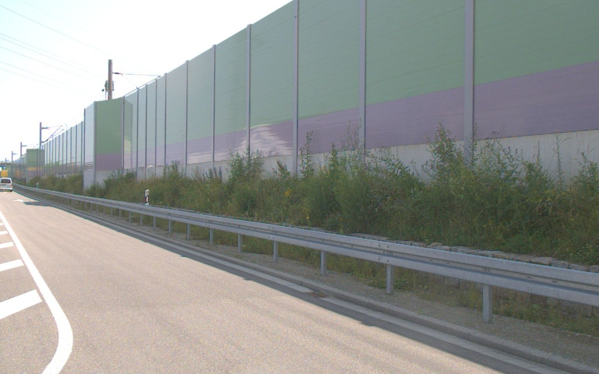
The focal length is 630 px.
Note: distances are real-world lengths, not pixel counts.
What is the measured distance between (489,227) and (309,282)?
3.04 metres

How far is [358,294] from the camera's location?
9160 mm

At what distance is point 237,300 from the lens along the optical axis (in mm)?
8673

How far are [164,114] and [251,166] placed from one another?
12.3 m

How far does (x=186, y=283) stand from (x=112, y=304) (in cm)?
194

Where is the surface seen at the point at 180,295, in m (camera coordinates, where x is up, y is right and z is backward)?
(-1.49, -1.71, -9.02)

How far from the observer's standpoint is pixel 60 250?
14.4 metres

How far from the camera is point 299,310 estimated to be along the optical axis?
8245 mm

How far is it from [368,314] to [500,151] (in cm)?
514

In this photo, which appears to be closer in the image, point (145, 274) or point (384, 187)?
point (145, 274)

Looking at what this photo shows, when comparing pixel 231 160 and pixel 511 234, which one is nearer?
pixel 511 234

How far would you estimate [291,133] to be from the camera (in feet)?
63.6

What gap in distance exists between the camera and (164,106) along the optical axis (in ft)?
107

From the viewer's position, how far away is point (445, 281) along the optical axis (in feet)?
34.0

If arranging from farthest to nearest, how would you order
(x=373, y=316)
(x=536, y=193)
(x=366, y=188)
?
(x=366, y=188)
(x=536, y=193)
(x=373, y=316)

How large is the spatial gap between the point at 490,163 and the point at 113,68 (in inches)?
1651

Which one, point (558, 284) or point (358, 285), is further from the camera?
point (358, 285)

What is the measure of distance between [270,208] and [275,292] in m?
8.12

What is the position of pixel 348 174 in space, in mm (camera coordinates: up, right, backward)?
(268, 1048, -13675)

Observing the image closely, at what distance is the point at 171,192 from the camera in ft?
89.3

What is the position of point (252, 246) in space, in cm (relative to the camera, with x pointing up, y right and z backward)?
(-137, -113, -1517)

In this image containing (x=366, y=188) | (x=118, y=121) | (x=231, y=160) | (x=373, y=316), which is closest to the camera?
(x=373, y=316)

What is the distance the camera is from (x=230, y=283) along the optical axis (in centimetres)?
1011
